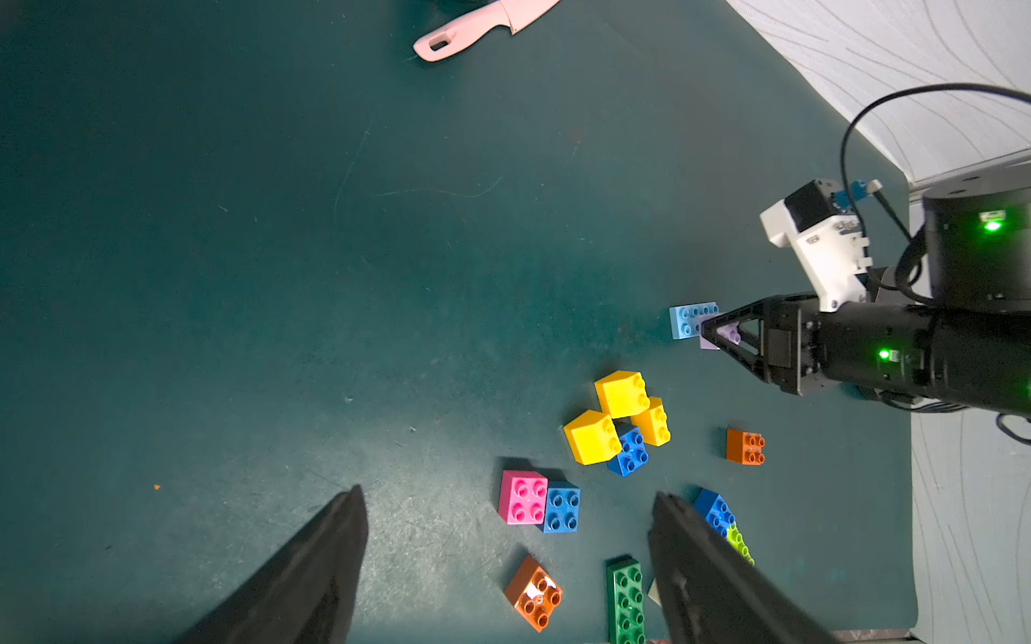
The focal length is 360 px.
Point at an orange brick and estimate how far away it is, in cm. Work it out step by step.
Location: (531, 593)
Edge pixels: (515, 575), (552, 612)
Span in pixels = sqrt((552 - 515)^2 + (612 - 575)^2) = 52 px
Actual span ≈ 3.8 cm
Distance from the camera = focal length * actual span / span in pixels = 360 * 3.8 / 52 = 26.3 cm
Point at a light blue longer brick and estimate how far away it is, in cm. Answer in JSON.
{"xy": [685, 314], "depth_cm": 37.2}
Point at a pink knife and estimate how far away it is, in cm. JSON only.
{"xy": [463, 28], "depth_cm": 29.4}
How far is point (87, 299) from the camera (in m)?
0.195
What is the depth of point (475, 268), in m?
0.289
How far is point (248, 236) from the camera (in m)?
0.228
